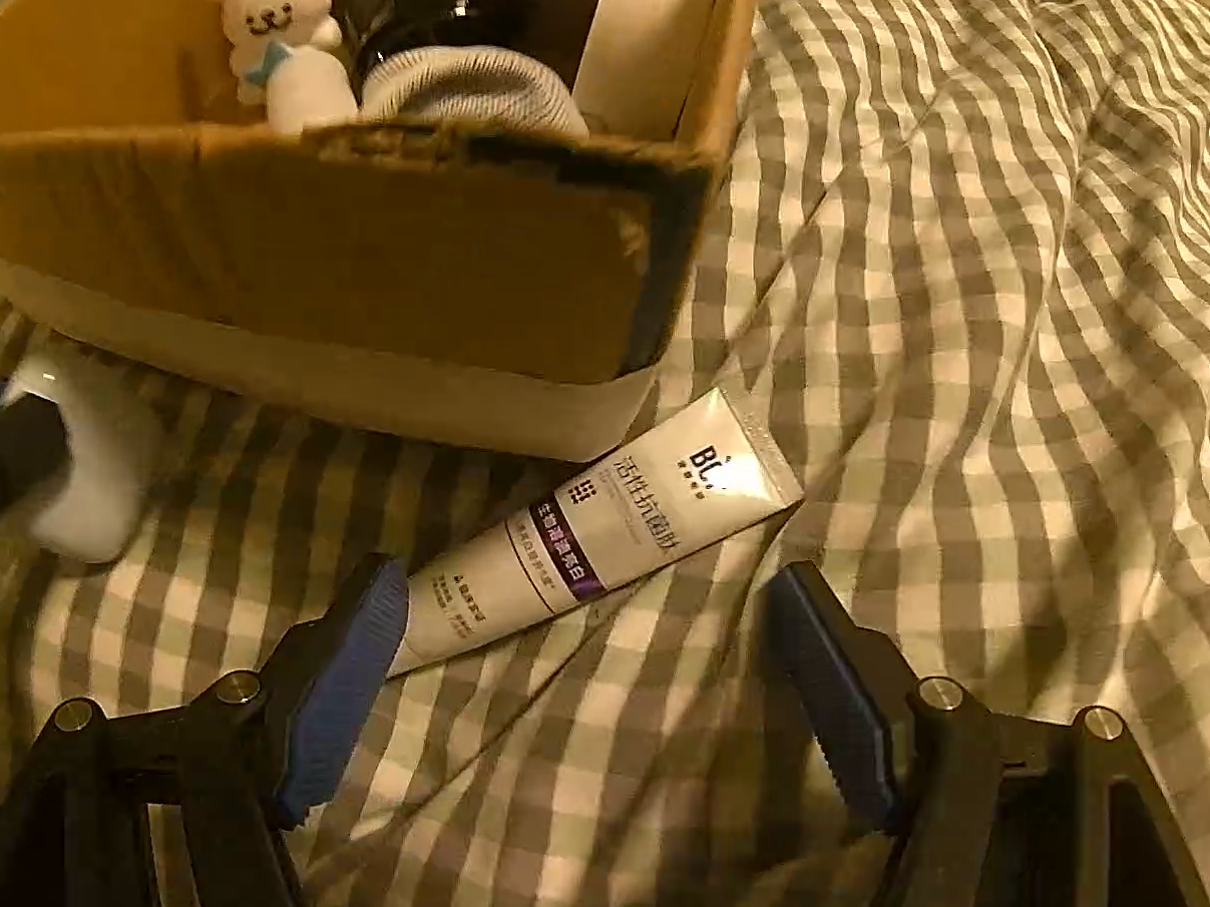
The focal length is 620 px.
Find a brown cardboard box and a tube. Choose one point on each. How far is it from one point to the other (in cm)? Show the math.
Brown cardboard box: pixel (477, 284), depth ≈ 7.9 cm
Tube: pixel (705, 474), depth ≈ 14.0 cm
Difference across the image ≈ 5.2 cm
Depth difference = 14.0 − 7.9 = 6.1 cm
Total distance = √(difference across the image² + depth difference²) = √(5.2² + 6.1²) = 8.0 cm
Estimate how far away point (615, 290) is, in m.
0.076
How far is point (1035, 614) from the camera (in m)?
0.098
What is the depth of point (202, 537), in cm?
13.6
